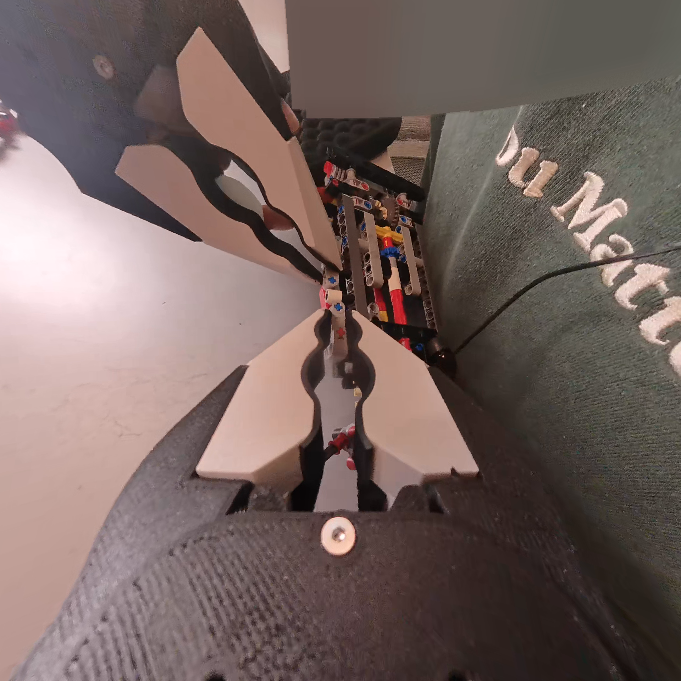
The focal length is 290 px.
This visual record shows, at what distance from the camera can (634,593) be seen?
0.089 m

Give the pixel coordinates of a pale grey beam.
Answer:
(338, 324)

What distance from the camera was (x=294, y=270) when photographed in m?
0.151

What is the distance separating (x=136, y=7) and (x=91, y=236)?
0.627ft

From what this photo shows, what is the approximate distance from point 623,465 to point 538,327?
0.050m

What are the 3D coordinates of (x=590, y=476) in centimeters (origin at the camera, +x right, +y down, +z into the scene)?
(8.3, 4.5, 9.6)

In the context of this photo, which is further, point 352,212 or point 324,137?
point 324,137

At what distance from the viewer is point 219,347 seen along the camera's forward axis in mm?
211

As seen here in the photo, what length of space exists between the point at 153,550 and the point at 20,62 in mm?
157

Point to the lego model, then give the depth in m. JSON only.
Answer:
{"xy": [383, 258], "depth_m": 0.192}

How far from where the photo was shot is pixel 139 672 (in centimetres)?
3.7

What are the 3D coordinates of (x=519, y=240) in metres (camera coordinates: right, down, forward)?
(0.073, -0.041, 0.116)

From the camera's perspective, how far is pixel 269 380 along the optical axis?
0.296ft

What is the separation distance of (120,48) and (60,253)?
18.8cm

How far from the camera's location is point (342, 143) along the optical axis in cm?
27.2

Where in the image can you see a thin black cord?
(551, 275)

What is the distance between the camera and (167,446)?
2.73 inches

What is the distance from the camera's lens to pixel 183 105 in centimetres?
10.6

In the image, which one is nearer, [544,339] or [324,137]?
[544,339]

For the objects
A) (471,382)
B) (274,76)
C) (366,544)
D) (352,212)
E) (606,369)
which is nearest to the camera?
(366,544)
